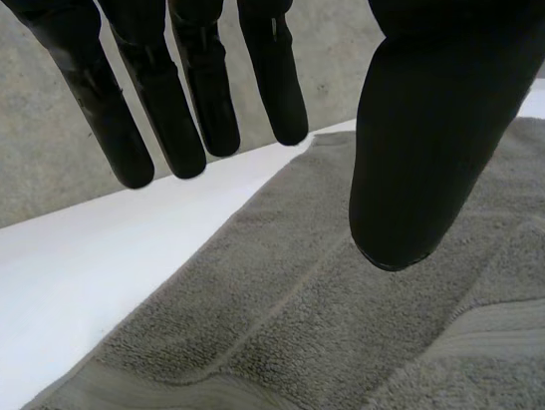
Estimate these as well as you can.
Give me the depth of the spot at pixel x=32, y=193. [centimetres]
about 58.3 cm
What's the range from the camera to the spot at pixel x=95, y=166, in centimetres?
about 61.1 cm
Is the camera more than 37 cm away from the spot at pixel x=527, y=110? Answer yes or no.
yes
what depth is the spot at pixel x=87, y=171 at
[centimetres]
about 60.8 cm
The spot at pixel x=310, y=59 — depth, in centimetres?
about 71.8 cm
